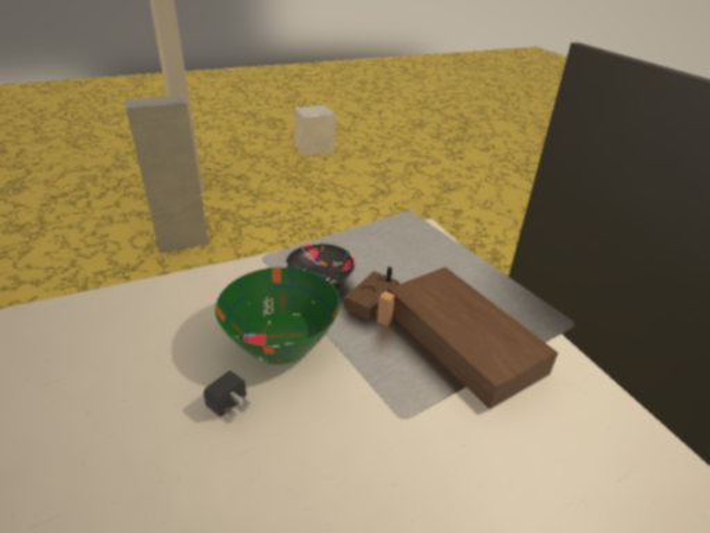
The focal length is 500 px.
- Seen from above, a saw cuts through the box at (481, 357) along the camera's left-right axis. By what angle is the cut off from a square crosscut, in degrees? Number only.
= 34
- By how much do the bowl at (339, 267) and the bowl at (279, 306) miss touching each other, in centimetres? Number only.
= 3
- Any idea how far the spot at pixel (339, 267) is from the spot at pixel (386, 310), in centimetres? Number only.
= 16
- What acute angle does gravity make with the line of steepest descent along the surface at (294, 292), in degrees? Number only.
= 29
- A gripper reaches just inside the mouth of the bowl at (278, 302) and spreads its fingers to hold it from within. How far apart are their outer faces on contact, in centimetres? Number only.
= 17
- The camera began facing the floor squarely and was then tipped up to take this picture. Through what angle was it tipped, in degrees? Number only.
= 55
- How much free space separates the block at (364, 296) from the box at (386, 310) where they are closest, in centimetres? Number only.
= 1
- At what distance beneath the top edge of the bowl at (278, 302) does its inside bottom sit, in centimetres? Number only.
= 6
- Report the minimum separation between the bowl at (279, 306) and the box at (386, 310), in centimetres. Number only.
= 7
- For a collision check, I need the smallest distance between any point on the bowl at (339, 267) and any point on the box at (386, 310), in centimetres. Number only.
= 9
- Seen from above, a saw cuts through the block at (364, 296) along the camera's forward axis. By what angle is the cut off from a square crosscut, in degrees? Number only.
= 56
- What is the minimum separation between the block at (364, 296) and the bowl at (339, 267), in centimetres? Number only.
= 2
